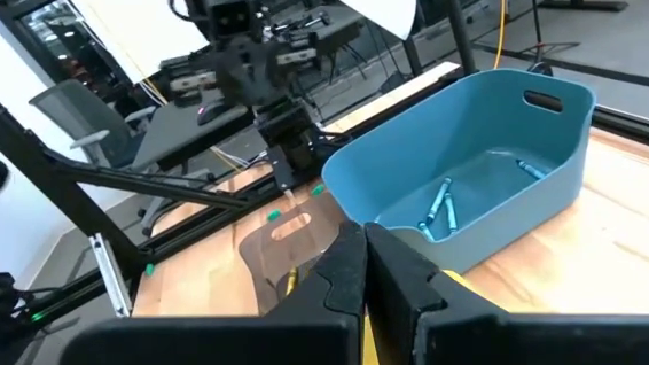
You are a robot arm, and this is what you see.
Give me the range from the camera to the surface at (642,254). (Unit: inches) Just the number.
13.0
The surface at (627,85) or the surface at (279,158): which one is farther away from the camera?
surface at (627,85)
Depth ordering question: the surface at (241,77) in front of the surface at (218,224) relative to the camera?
Yes.
